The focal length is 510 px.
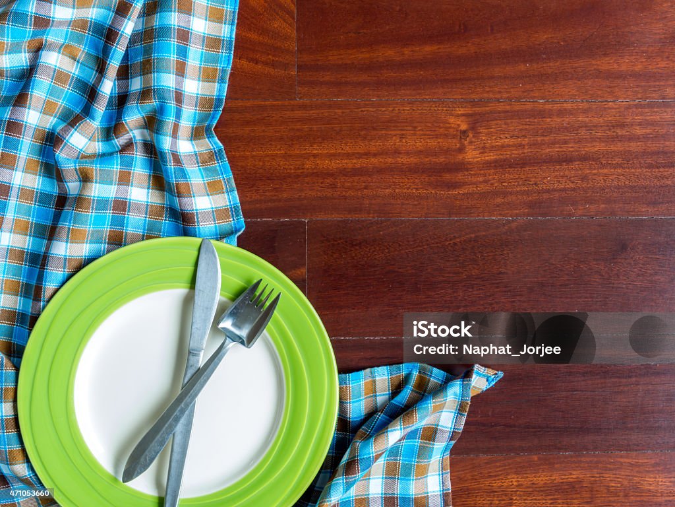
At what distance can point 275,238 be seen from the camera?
61cm

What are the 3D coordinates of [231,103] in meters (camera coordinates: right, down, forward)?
(-0.13, -0.18, 0.61)

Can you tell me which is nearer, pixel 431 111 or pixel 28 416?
pixel 28 416

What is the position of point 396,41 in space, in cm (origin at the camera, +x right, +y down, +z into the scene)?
(7, -26, 62)

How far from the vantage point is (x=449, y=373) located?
0.62 meters

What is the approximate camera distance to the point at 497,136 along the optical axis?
627 mm

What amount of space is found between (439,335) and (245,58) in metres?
0.41

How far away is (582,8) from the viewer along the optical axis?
2.08ft

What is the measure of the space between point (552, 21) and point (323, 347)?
49 cm

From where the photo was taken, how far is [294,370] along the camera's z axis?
524 mm

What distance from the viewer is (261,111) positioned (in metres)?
0.61

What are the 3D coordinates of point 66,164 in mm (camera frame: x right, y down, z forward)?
(-289, -94, 544)

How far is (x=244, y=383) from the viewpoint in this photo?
1.74 feet

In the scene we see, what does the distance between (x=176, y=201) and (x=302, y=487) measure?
12.9 inches

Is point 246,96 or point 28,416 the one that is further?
point 246,96

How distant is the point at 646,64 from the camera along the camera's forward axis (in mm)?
638

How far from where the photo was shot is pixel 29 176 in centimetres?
56

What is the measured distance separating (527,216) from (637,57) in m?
0.24

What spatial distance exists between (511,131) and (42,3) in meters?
0.55

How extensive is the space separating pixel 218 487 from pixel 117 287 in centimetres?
23
